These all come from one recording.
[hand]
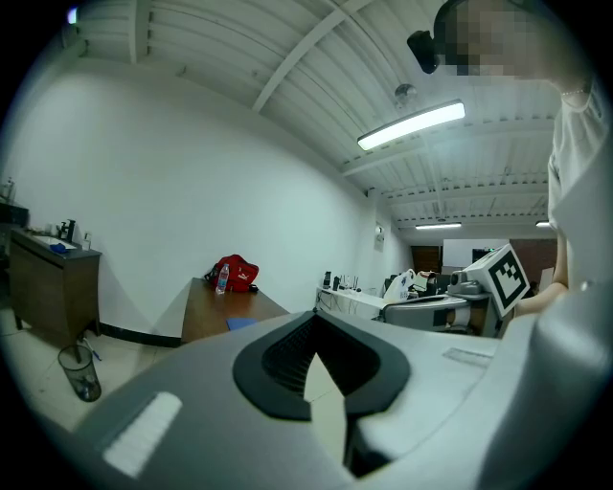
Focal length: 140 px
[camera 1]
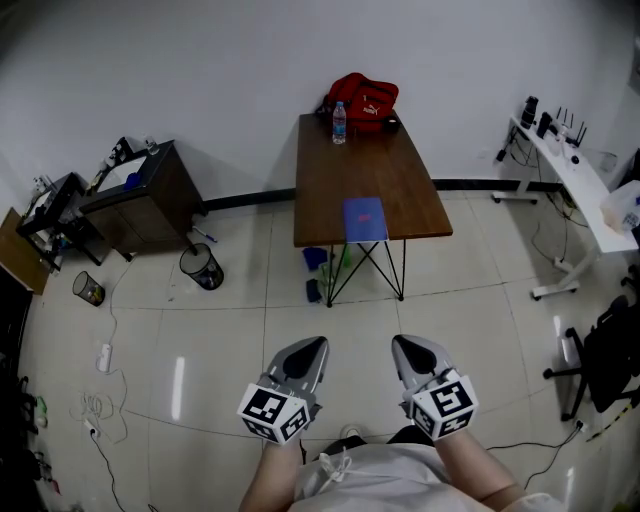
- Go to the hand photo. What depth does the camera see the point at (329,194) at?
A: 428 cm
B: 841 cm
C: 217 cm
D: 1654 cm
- C
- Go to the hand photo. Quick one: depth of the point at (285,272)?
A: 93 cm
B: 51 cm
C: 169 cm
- C
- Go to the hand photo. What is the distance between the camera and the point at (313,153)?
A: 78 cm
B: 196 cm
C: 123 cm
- B
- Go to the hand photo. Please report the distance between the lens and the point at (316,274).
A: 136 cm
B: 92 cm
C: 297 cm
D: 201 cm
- D
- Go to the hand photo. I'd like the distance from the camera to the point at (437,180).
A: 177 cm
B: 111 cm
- A
